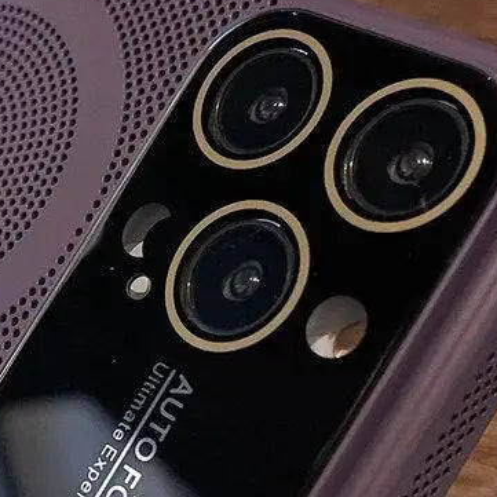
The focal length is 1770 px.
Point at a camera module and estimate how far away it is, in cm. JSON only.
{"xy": [405, 154], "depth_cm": 18.0}
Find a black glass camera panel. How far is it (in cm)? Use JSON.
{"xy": [223, 320], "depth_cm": 18.6}
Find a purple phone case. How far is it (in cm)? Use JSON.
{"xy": [90, 97], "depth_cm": 20.2}
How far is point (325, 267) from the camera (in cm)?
18.1
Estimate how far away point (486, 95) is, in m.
0.18
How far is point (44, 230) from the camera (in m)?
0.20
